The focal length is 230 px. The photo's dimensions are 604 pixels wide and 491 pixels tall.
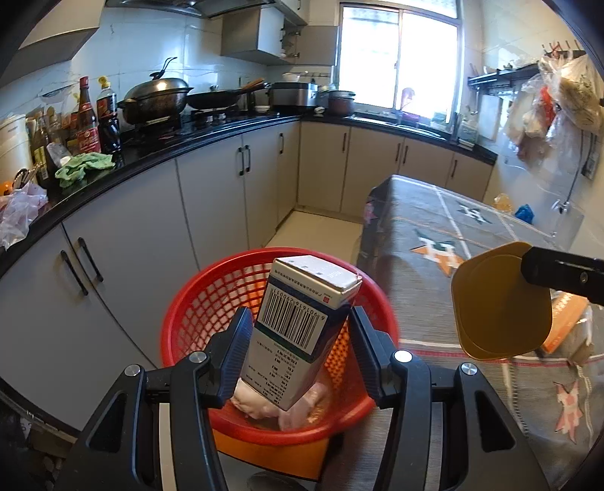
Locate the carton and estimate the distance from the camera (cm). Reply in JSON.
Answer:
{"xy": [298, 328], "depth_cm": 9.7}

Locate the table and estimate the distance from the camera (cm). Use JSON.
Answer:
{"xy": [433, 227], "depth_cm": 35.7}

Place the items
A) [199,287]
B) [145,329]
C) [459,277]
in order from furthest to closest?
1. [145,329]
2. [199,287]
3. [459,277]

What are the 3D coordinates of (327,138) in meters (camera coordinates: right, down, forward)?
(0.185, -0.785, 1.479)

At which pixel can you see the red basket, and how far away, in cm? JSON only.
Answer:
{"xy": [196, 302], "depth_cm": 22.7}

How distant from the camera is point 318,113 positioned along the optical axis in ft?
5.616

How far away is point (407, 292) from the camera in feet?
0.741

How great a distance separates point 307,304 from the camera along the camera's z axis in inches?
3.72

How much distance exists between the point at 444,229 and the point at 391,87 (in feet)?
6.358

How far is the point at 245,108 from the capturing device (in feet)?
4.832

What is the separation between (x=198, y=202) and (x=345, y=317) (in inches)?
30.42

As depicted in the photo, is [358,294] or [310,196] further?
[310,196]

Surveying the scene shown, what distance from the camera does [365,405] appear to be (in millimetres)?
126

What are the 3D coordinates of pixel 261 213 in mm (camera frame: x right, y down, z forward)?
(-222, -213, 1288)

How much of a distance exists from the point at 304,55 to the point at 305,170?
3.793ft

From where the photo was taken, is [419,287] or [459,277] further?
[419,287]

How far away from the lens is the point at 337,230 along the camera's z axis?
1.688 metres

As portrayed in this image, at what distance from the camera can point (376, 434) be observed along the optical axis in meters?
0.115

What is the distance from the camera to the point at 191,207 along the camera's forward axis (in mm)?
721

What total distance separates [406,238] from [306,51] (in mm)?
2135
